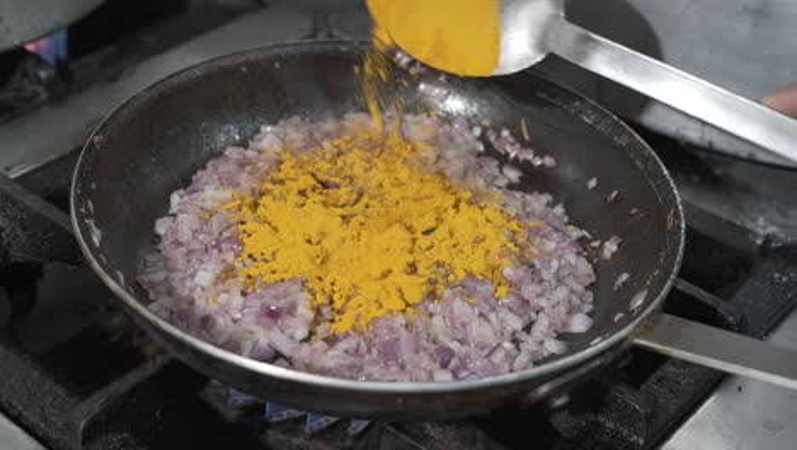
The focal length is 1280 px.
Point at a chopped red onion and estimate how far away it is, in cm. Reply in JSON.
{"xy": [387, 338], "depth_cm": 59.8}
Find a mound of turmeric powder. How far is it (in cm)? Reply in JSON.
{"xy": [372, 229], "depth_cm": 64.0}
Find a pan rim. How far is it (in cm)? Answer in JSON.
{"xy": [346, 382], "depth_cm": 50.7}
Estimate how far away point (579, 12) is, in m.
0.766
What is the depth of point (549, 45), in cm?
67.9
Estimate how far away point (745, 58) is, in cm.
72.4
